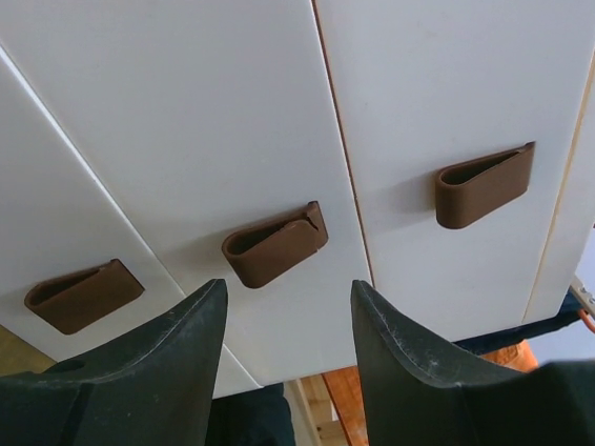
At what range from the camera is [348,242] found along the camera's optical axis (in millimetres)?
164

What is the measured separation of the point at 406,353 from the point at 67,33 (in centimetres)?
10.9

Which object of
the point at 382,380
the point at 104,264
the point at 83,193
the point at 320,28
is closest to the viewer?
the point at 382,380

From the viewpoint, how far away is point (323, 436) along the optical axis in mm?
641

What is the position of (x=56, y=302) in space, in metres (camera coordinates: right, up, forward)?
(-0.089, -0.029, 0.151)

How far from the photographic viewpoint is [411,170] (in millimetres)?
143

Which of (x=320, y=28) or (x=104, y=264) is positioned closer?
(x=320, y=28)

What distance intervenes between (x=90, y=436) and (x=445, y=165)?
0.423 ft

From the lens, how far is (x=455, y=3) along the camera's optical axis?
109 mm

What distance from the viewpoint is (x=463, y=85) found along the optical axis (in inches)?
4.91

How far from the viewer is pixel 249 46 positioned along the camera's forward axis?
0.11 meters

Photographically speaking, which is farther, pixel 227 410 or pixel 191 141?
pixel 227 410

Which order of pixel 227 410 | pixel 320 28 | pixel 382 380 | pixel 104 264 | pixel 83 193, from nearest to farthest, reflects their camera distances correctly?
pixel 382 380
pixel 320 28
pixel 83 193
pixel 104 264
pixel 227 410

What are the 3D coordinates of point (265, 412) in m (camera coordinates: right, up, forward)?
(-0.024, -0.145, 0.308)

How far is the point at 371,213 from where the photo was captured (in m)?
0.15

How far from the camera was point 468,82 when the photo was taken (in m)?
0.12

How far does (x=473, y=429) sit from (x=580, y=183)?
0.481 feet

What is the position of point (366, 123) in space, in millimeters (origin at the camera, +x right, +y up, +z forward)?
(22, 31, 129)

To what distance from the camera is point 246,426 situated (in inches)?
11.44

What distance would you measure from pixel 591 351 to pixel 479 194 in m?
0.68

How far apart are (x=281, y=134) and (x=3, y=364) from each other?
14.6cm

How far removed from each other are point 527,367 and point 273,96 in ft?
1.92

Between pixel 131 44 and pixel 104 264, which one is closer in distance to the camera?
pixel 131 44
